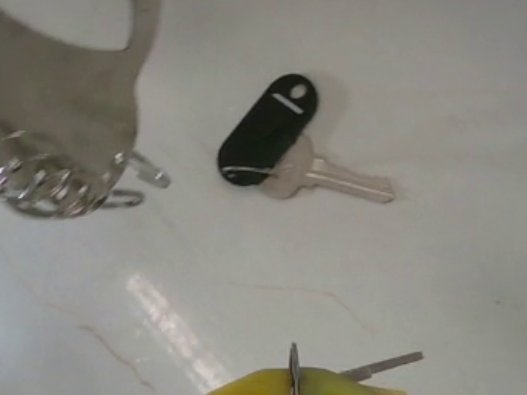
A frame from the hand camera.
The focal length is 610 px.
1. What's the real length of the black-tagged key, longest dimension? (in centimetres)
Around 4.7 centimeters.
